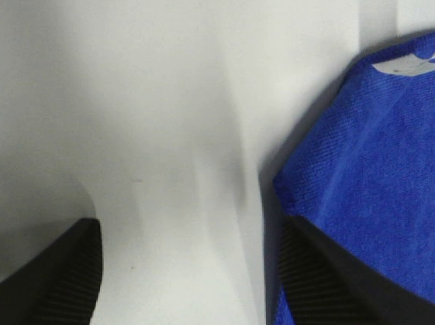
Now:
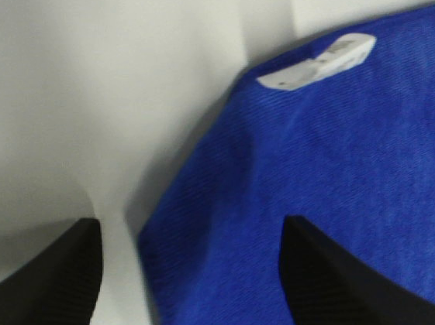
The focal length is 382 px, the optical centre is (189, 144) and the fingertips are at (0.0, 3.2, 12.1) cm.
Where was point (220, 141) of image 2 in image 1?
[346, 113]
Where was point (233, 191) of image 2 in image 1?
[347, 158]
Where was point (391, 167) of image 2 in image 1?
out of view
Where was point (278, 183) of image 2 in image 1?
[370, 159]
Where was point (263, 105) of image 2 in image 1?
[378, 88]
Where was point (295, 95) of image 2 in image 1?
[400, 83]
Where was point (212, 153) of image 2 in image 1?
[340, 122]
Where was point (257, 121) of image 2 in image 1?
[373, 101]
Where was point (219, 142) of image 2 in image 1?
[345, 114]
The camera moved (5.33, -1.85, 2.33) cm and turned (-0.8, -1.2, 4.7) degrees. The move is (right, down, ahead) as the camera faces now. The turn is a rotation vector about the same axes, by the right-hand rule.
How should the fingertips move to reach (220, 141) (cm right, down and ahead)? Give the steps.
Same point in image 1: (346, 113)
Lens distortion: small
Without the rotation = (346, 113) rotated by (0.8, 1.2, -4.7) degrees = (352, 94)
Parallax in x = 352 - 220 = 132 px
Pixels from centre = 352 - 189 = 163 px
Depth = (focal length * move right - pixels from centre * move ahead) / parallax = (382 * 5.33 - 163 * 2.33) / 132 = (2036.06 - 379.79) / 132 = 1656.27 / 132 = 12.5 cm
Right of the camera = (x - centre x) * depth / focal length = (220 - 189) * 12.5 / 382 = 1.0 cm
Down from the camera = (y - centre y) * depth / focal length = (141 - 144) * 12.5 / 382 = -0.1 cm
Offset = (right, down, depth) - fingertips = (1.0, -0.1, 12.5) - (0.0, 3.2, 12.1) = (1.0, -3.3, 0.4) cm
Would the fingertips close on that exact spot? no
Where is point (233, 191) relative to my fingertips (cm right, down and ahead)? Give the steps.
Same point in image 1: (347, 158)
Lens distortion: small
Without the rotation = (347, 158) rotated by (0.8, 1.2, -4.7) degrees = (357, 139)
Parallax in x = 357 - 233 = 124 px
Pixels from centre = 357 - 189 = 168 px
Depth = (focal length * move right - pixels from centre * move ahead) / parallax = (382 * 5.33 - 168 * 2.33) / 124 = (2036.06 - 391.44) / 124 = 1644.62 / 124 = 13.3 cm
Right of the camera = (x - centre x) * depth / focal length = (233 - 189) * 13.3 / 382 = 1.5 cm
Down from the camera = (y - centre y) * depth / focal length = (191 - 144) * 13.3 / 382 = 1.6 cm
Offset = (right, down, depth) - fingertips = (1.5, 1.6, 13.3) - (0.0, 3.2, 12.1) = (1.5, -1.6, 1.2) cm
Would the fingertips close on that exact spot? no
